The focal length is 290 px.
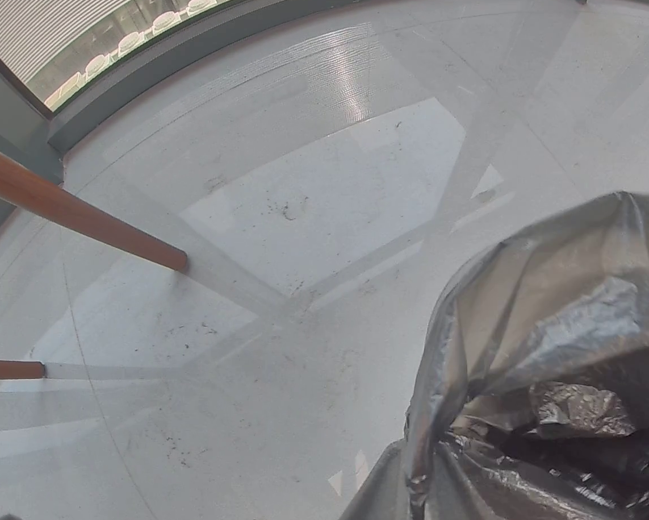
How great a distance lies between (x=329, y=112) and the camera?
0.43 meters

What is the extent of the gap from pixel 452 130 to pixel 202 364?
464mm

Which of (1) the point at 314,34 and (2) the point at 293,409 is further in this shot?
(1) the point at 314,34

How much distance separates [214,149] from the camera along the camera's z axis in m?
0.44

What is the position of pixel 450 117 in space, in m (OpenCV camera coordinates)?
(0.179, -0.223, 0.402)

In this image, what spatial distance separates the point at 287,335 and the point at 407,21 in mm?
607

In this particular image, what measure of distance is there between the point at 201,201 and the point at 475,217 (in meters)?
0.37

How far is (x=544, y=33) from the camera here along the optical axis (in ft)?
1.49

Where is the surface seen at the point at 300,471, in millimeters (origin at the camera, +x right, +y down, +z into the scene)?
(-40, 239, 296)

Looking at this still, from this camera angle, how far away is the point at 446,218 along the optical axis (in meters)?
0.36

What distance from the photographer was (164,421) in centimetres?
34.0

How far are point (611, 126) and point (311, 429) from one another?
71.6cm

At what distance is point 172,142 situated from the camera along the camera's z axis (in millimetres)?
464

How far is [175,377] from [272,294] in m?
0.17

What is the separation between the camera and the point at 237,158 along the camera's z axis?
0.43 m

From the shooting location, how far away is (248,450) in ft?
1.03

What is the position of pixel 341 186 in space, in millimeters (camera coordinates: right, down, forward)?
(20, -97, 391)

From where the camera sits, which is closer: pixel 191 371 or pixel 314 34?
pixel 191 371

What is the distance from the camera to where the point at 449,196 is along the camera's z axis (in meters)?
0.36

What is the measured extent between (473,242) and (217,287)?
328mm
